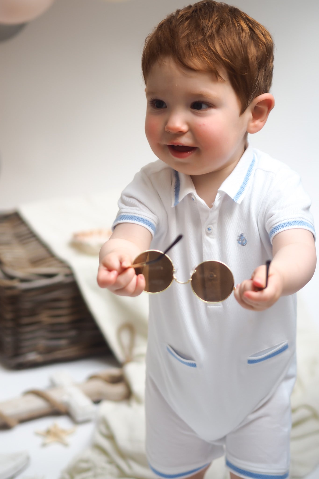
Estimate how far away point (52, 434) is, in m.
1.076
